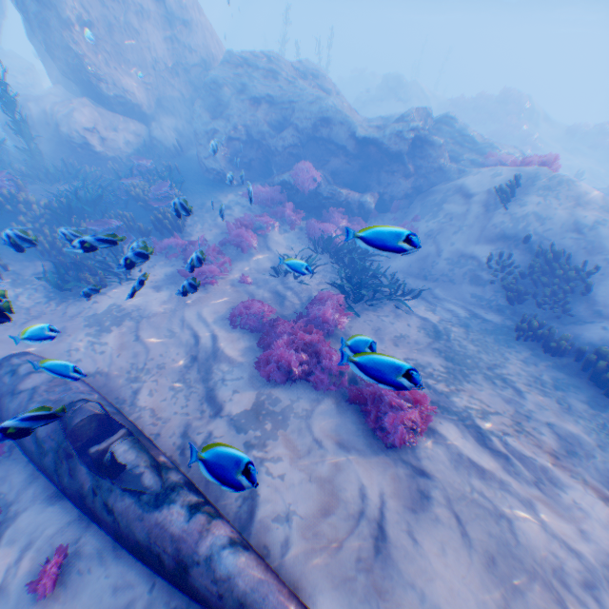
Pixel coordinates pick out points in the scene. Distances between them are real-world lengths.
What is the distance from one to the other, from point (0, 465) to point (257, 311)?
224 inches

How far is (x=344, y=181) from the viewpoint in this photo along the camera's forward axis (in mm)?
13555

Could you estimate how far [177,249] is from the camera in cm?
1088

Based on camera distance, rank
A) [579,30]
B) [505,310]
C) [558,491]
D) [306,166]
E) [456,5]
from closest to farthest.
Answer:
[558,491] < [505,310] < [306,166] < [456,5] < [579,30]

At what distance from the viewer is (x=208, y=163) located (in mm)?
13438

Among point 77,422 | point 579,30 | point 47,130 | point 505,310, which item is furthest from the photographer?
point 579,30

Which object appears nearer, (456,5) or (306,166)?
(306,166)

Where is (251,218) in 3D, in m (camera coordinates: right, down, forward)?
(-2.10, -3.42, 12.09)

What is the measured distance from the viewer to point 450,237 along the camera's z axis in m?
11.1

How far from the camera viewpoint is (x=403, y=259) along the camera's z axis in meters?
11.4

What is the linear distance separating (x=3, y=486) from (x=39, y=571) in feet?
5.94

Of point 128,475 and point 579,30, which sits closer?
point 128,475

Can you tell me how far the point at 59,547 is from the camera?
4.15 meters

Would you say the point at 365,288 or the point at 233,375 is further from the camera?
the point at 365,288

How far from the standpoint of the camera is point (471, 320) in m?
9.00

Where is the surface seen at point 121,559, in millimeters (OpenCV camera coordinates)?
(-2439, 3389, 4055)

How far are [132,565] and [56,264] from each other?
28.6ft

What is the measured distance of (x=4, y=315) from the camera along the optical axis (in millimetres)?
3869

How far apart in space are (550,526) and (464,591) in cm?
172

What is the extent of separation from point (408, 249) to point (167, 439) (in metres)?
5.32

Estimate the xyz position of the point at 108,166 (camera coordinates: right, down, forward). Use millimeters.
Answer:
(-9105, -6415, 14109)

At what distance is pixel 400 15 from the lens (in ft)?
214

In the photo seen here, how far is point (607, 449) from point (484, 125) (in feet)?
98.4
